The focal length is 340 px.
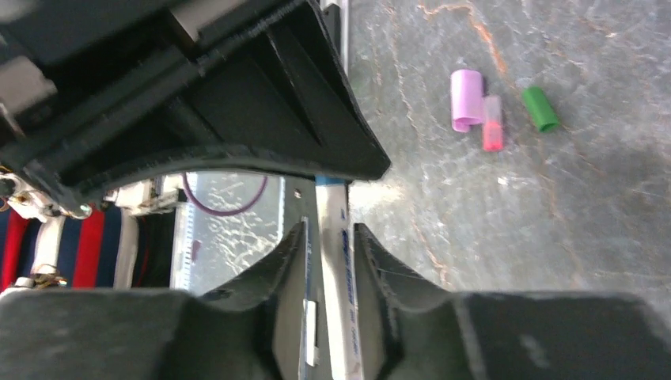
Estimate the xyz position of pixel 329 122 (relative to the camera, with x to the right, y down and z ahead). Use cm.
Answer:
(-0.2, -2.8, 14.1)

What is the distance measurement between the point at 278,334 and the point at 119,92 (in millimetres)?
70

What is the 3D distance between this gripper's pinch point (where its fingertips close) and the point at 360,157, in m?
0.034

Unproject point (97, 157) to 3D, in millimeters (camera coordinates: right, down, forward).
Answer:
(-60, -9, 86)

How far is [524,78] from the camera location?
0.791ft

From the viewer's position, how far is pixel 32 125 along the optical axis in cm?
7.3

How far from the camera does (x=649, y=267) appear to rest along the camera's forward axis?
0.181 metres

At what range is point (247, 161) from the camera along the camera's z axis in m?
0.116

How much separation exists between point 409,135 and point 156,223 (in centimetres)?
92.4

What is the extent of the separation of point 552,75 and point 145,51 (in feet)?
0.792

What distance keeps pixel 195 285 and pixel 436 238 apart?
0.538 meters

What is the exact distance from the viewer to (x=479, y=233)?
0.253 m

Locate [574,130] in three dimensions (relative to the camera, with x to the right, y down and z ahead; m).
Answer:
(0.152, -0.038, 0.214)

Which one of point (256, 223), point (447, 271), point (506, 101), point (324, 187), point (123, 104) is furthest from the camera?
point (256, 223)

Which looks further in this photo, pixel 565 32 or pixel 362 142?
pixel 565 32

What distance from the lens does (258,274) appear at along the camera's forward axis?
0.295 ft

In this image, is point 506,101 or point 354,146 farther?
point 506,101

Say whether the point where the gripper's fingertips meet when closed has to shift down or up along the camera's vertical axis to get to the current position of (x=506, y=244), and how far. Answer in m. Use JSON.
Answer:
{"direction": "down", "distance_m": 0.020}

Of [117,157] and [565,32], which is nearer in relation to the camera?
[117,157]

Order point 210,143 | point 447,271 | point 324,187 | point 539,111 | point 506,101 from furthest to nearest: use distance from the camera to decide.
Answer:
point 447,271, point 506,101, point 539,111, point 324,187, point 210,143

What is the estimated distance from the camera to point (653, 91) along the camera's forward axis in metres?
0.188

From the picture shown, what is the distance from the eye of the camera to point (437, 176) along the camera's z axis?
28.5 cm

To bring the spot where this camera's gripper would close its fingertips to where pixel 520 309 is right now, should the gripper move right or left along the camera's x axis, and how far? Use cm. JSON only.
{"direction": "right", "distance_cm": 2.0}

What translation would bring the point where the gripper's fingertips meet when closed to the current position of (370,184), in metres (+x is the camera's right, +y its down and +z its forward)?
(0.039, -0.024, 0.194)

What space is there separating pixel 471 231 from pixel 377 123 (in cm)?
14.6

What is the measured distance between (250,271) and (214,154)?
0.125 feet

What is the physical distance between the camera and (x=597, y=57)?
0.209 metres
